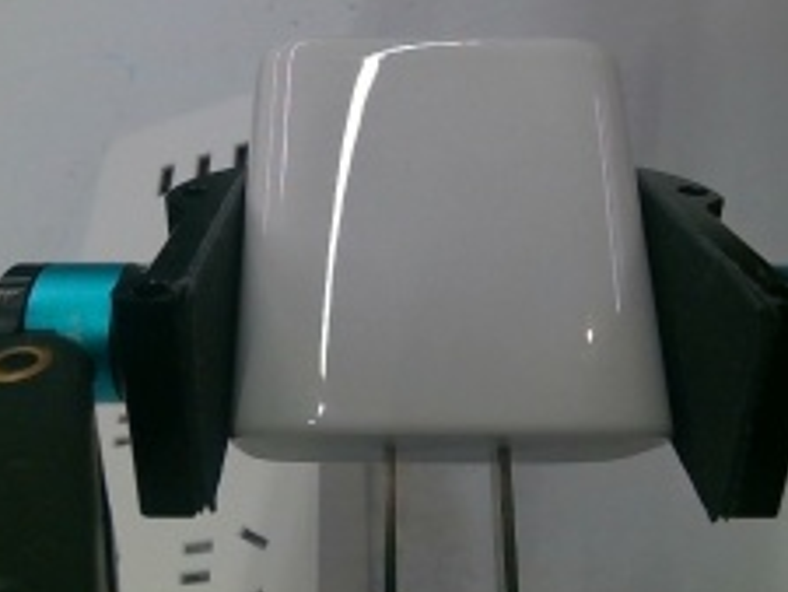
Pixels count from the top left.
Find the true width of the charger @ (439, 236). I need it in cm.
approximately 4.8 centimeters
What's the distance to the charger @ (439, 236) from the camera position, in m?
approximately 0.092 meters
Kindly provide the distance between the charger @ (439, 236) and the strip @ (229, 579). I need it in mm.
approximately 115 millimeters
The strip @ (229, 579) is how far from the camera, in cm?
approximately 16.7 centimeters
